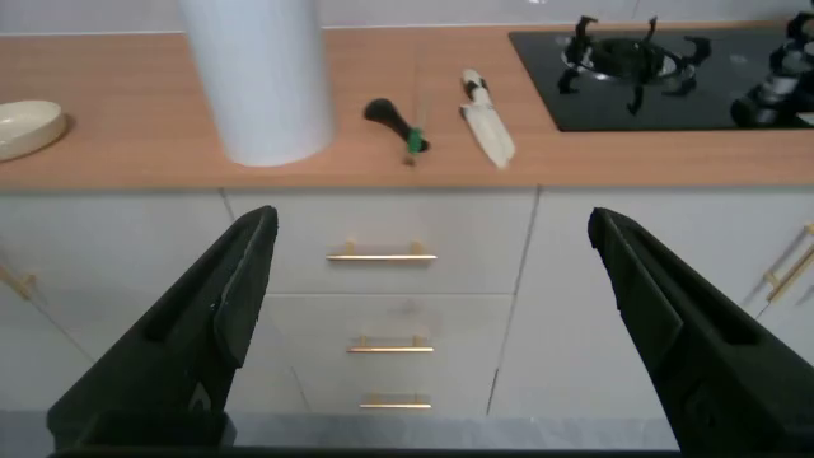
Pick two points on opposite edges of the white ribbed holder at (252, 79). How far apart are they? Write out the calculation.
Physical span ~ 13.4 cm
Opposite edges: (202, 87), (325, 68)
Span in pixels = sqrt((325 - 202)**2 + (87 - 68)**2) = 124 px
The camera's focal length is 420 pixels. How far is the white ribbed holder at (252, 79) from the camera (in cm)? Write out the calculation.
Distance from the camera = focal length * physical span / span in pixels = 420 * 13.4 / 124 = 45.4 cm
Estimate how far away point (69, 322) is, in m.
0.722
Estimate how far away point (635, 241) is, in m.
0.109
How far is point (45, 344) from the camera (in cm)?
78.3
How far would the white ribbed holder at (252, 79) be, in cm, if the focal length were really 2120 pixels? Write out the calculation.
Distance from the camera = focal length * physical span / span in pixels = 2120 * 13.4 / 124 = 229.1 cm
